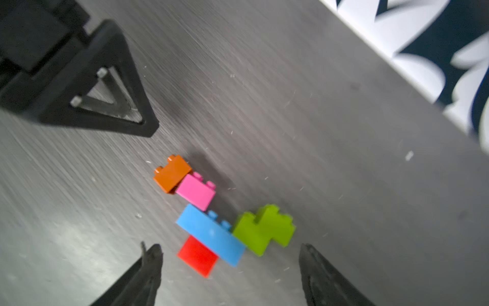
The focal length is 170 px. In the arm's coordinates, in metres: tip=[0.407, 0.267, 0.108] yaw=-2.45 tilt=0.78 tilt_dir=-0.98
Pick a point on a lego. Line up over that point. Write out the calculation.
Lego: pixel (196, 191)
Where the gripper would land: (232, 237)
Offset right in the image ≈ -0.035 m
Offset up in the image ≈ 0.037 m
Image right, in the arm's axes = (cos(yaw), sin(yaw)) = (cos(-2.45), sin(-2.45)) = (-0.770, -0.638)
Image up, in the arm's axes = (-sin(yaw), cos(yaw)) = (0.638, -0.770)
Move = offset right × image right + offset up × image up = -0.035 × (-0.770, -0.638) + 0.037 × (0.638, -0.770) = (0.051, -0.006) m
New position = tip + move = (0.407, 0.267) + (0.051, -0.006) = (0.458, 0.261) m
Length of the move = √(0.051² + (-0.006)²) = 0.051 m
Already lined up (within 0.02 m)? 0.051 ≥ 0.02, so no
